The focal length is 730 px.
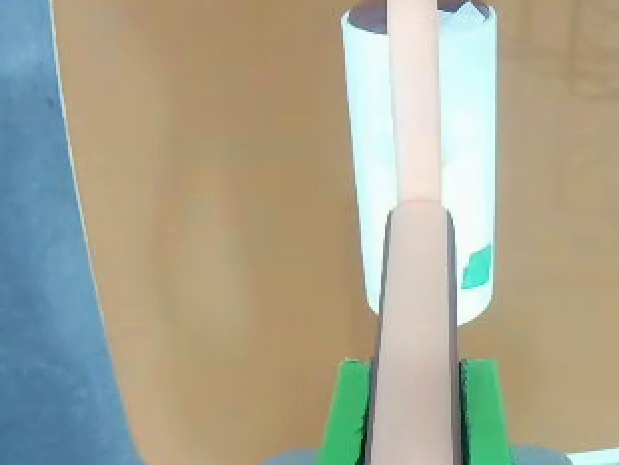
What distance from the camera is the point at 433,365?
12.7 cm

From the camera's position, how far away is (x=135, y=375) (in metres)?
0.538

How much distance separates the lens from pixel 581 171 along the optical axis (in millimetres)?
462

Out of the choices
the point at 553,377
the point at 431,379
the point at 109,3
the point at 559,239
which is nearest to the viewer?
the point at 431,379

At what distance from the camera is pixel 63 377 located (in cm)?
149.7

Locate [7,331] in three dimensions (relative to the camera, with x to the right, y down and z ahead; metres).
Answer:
(-0.646, 0.210, 1.449)

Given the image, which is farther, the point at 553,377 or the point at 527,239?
the point at 553,377

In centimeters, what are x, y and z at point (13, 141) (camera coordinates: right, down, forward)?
(-55.4, -16.3, 126.9)

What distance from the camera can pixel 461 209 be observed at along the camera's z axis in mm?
194

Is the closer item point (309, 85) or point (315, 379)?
point (309, 85)

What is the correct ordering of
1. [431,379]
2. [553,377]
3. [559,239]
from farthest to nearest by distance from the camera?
[553,377] > [559,239] > [431,379]

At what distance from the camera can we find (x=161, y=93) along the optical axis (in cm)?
44.6

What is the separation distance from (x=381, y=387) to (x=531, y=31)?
0.356m

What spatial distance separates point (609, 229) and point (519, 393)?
0.151m

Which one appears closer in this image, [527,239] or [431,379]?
[431,379]

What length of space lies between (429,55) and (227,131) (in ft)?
1.010

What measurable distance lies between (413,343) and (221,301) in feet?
1.271

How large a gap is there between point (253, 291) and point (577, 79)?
0.262 metres

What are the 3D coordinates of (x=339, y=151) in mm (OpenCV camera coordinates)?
(19, -52, 461)

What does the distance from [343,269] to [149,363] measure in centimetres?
16.6

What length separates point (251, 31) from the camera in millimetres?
428

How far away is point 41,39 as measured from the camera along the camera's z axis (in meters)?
1.188

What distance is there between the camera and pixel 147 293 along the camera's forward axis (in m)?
0.508
